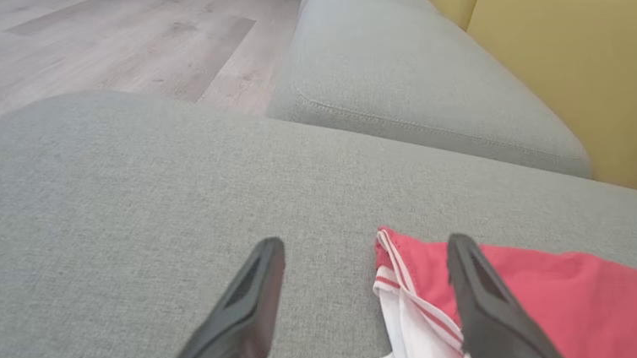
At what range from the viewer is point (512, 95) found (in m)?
0.780

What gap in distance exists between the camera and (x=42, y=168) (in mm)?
318

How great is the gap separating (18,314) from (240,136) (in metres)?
0.236

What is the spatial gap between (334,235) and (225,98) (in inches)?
46.72

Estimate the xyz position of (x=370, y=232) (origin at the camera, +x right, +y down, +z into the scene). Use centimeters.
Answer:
(3.8, 3.9, 29.7)

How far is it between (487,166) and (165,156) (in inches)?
12.85

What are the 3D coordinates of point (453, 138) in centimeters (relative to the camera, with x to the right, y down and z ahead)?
(21.1, -6.3, 63.7)

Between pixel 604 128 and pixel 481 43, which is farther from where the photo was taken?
pixel 481 43

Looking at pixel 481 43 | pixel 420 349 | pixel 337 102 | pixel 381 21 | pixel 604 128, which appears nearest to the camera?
pixel 420 349

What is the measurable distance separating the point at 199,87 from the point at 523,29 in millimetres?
1014

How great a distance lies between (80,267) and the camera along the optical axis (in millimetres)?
239

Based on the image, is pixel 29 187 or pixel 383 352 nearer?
pixel 383 352

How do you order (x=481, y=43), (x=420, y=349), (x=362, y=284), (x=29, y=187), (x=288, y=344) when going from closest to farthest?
(x=420, y=349) < (x=288, y=344) < (x=362, y=284) < (x=29, y=187) < (x=481, y=43)

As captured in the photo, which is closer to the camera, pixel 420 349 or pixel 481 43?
pixel 420 349

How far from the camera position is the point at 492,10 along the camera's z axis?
135.3 cm

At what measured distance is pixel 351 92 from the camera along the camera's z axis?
0.652m

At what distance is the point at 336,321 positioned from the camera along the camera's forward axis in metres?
0.229

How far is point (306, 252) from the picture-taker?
0.271m

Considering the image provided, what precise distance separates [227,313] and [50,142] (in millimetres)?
340

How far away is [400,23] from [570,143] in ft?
1.912

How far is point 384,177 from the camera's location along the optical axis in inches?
14.76

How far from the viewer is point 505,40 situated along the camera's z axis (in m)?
1.216

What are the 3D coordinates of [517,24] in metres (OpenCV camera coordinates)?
(0.570, -0.447, 1.162)
